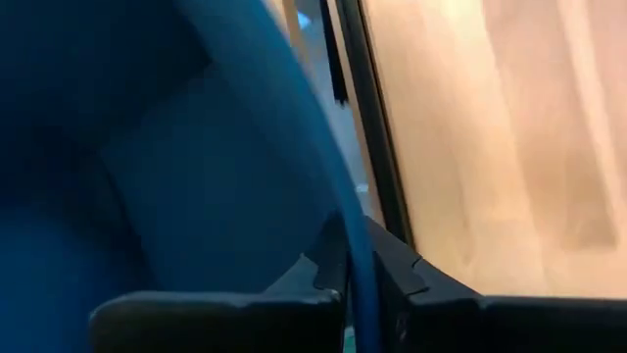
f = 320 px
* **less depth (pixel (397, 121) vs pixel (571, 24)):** pixel (571, 24)
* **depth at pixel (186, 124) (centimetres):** 19.9
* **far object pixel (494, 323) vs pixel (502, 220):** pixel (502, 220)
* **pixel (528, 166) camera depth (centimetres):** 24.0
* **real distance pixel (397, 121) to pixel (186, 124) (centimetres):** 18.5
